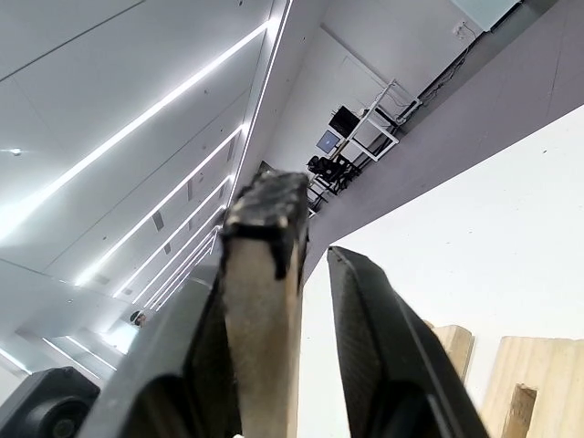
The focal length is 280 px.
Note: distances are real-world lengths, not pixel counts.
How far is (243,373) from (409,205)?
0.534 metres

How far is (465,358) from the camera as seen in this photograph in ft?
0.737

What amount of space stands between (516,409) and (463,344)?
71 mm

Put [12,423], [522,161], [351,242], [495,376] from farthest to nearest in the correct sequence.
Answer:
1. [351,242]
2. [522,161]
3. [495,376]
4. [12,423]

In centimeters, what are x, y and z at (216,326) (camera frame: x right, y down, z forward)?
(-1.7, 2.1, 6.5)

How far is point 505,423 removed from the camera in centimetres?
15.8

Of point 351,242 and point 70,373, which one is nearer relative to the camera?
point 70,373

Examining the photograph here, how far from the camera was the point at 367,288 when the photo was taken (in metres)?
0.070

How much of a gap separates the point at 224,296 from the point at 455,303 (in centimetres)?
28.2

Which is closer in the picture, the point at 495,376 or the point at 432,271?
the point at 495,376

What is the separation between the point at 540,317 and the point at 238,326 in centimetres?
23.3

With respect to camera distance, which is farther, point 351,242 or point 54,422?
point 351,242

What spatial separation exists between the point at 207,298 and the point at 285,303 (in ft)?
0.061

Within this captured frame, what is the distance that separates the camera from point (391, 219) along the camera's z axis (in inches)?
22.62

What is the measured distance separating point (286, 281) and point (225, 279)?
14 millimetres

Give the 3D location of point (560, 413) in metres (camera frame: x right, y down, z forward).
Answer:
(0.138, 0.092, 0.137)

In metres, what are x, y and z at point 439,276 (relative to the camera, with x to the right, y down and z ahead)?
(0.173, 0.049, 0.323)

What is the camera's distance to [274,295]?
64mm

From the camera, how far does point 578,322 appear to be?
0.564ft

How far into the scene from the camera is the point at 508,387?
6.67 inches

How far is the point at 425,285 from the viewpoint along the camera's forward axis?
334 mm

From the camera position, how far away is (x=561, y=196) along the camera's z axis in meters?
0.250

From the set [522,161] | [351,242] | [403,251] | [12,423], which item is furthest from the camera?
[351,242]
